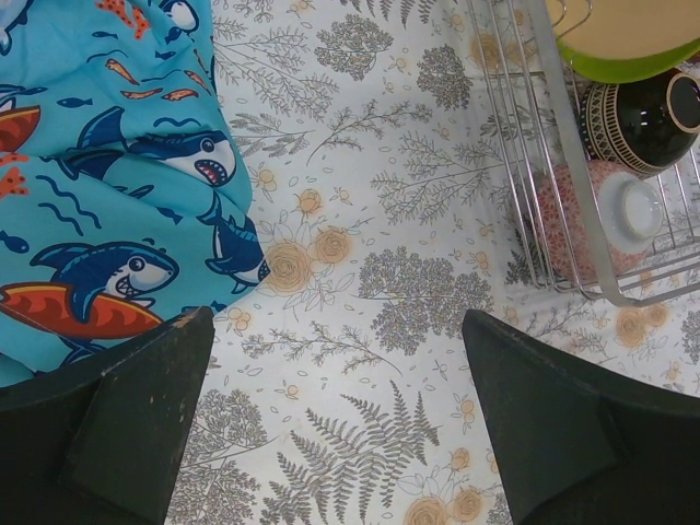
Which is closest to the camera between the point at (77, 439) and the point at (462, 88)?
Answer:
the point at (77, 439)
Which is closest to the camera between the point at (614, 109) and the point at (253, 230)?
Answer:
the point at (253, 230)
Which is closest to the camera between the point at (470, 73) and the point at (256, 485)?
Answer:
the point at (256, 485)
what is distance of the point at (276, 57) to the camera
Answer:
341 millimeters
